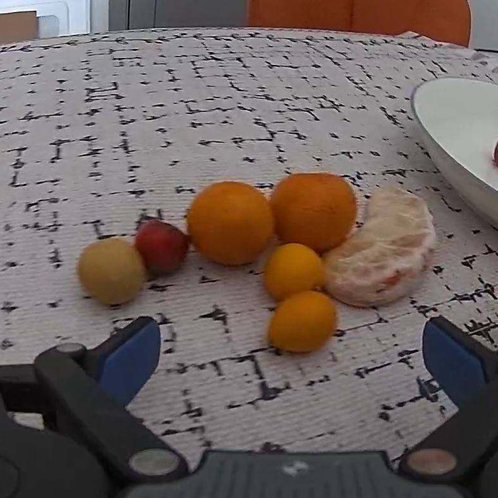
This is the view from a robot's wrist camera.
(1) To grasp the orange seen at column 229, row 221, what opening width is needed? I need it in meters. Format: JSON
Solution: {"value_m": 0.036}
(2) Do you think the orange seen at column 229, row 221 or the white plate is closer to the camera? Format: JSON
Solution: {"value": "orange"}
